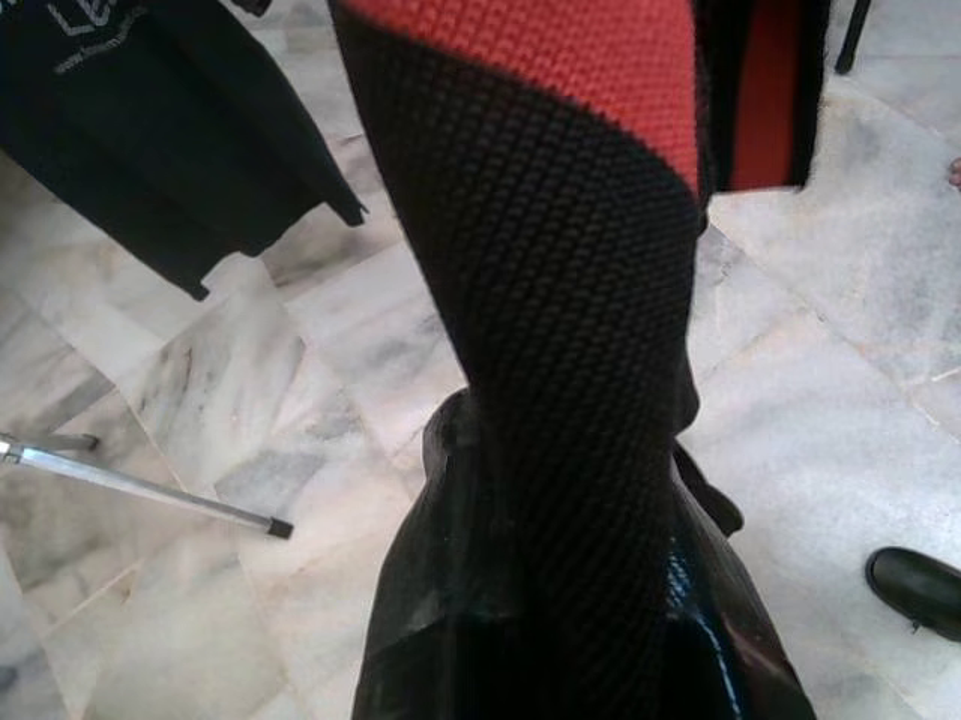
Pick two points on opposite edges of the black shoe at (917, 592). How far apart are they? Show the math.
Real span ≈ 6.9 cm
Edges: (906, 617), (933, 558)
Apparent span = sqrt((933 - 906)^2 + (617 - 558)^2) = 65 px
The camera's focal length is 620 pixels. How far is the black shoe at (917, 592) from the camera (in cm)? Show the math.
Distance from the camera = focal length * real span / apparent span = 620 * 6.9 / 65 = 65.8 cm
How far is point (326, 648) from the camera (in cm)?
82.4
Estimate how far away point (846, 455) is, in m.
0.734
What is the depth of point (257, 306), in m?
1.086
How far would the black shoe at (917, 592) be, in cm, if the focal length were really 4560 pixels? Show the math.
Distance from the camera = focal length * real span / apparent span = 4560 * 6.9 / 65 = 484.1 cm
